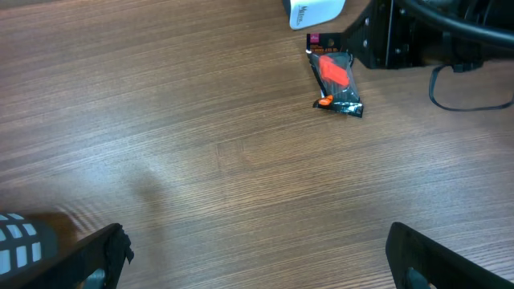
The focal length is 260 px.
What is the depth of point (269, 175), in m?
0.384
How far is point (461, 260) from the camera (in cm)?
6.6
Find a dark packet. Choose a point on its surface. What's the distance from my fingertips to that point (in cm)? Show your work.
Where the fingertips would meet: at (254, 237), depth: about 9.5 cm
Dark packet: at (331, 61), depth: about 39.7 cm
Ahead = object depth - fingertip depth = 39.7 - 9.5 = 30.2 cm
Right of the fingertips: about 11.4 cm
Down from the fingertips: about -16.2 cm
Distance = sqrt(ahead^2 + right^2 + down^2) = sqrt(30.2^2 + 11.4^2 + (-16.2)^2) = 36.1 cm
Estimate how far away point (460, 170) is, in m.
0.392
